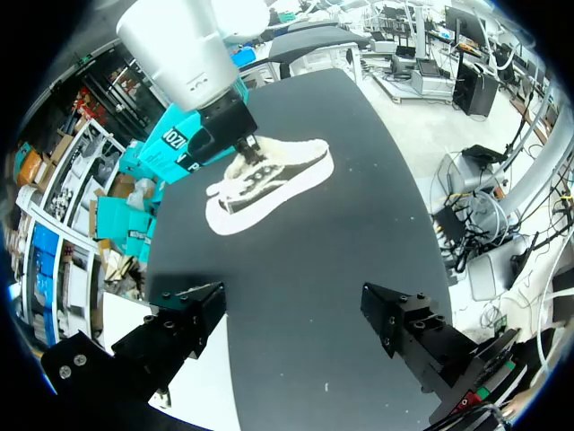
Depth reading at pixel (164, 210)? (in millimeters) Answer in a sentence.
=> From the viewpoint of this photo, pixel (164, 210) is 482 mm away.
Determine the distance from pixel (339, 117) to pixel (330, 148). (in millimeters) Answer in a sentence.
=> A string stretched from pixel (339, 117) to pixel (330, 148) would measure 118 mm.
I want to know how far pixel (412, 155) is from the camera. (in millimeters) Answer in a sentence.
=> The range from the camera to pixel (412, 155) is 1115 mm.
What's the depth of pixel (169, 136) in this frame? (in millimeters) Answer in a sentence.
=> The camera sees pixel (169, 136) at a depth of 370 mm.
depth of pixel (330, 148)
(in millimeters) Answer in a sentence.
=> Pixel (330, 148) appears at a camera distance of 378 mm.
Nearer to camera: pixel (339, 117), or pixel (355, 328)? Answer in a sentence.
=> Looking at pixel (339, 117) and pixel (355, 328), the camera sits closer to pixel (355, 328).
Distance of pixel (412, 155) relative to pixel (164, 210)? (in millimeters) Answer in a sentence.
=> The distance of pixel (164, 210) from pixel (412, 155) is about 1468 mm.
